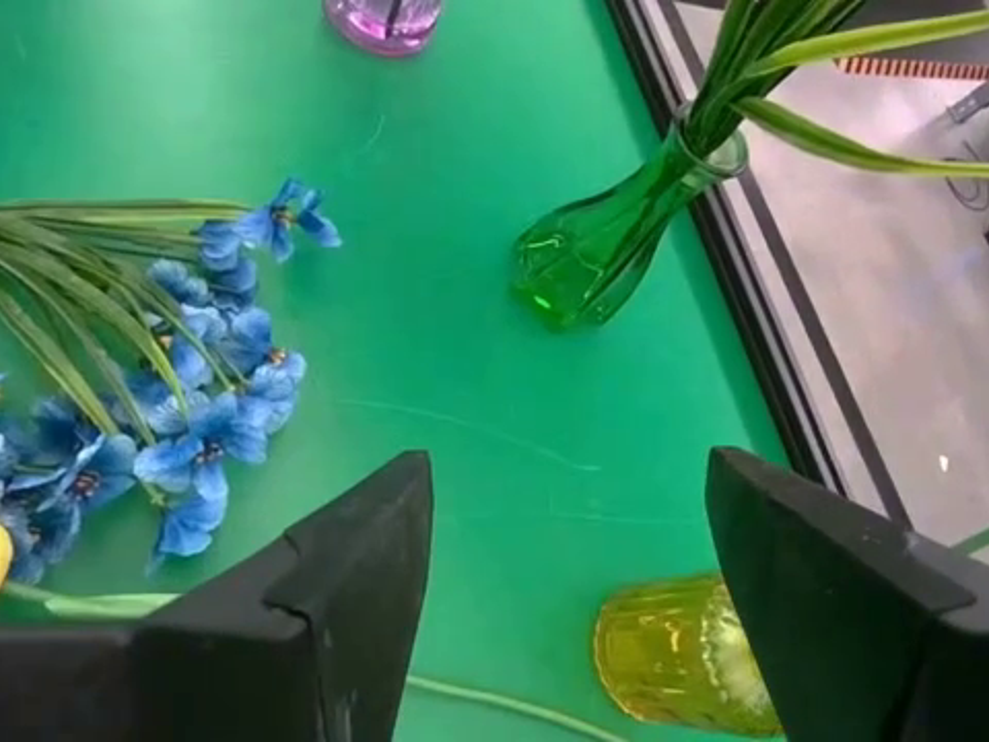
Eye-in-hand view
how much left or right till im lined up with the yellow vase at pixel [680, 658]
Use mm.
58 mm to the right.
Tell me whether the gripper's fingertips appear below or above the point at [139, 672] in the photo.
The gripper's fingertips appear above the point at [139, 672] in the photo.
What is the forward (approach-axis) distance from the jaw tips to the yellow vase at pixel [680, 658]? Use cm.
Close to 10.1 cm.
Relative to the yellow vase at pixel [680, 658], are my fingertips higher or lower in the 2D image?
In the 2D image, the fingertips appear higher than the yellow vase at pixel [680, 658].
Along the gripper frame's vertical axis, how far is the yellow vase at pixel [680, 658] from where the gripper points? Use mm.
You'd move 138 mm down.
